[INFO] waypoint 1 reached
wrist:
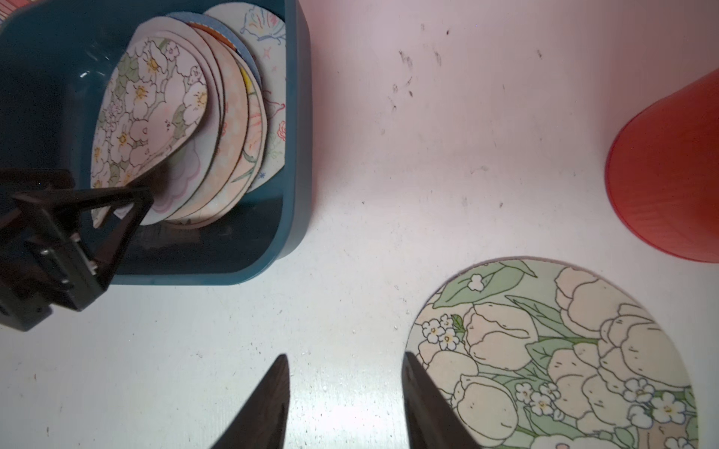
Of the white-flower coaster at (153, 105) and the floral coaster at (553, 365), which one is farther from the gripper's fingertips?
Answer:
the white-flower coaster
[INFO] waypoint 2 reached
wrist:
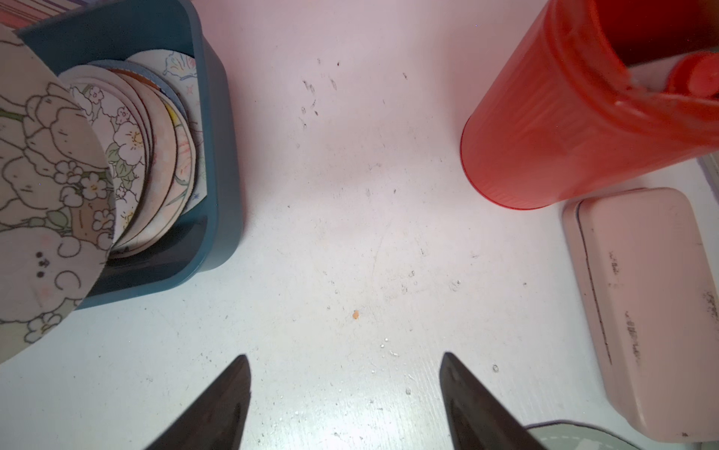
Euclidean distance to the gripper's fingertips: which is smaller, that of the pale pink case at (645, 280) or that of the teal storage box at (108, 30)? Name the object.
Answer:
the pale pink case
